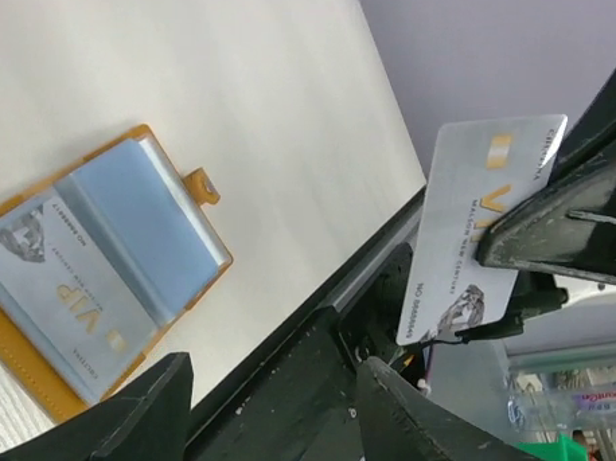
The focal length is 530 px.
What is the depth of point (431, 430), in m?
0.092
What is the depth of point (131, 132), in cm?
31.0
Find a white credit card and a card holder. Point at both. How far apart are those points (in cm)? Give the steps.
White credit card: at (490, 164), depth ≈ 17.4 cm
Card holder: at (124, 194), depth ≈ 28.9 cm
Difference across the image ≈ 15.4 cm
Depth difference = 28.9 - 17.4 = 11.5 cm
Distance = sqrt(difference across the image^2 + depth difference^2) = sqrt(15.4^2 + 11.5^2) = 19.2 cm
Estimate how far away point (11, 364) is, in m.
0.231
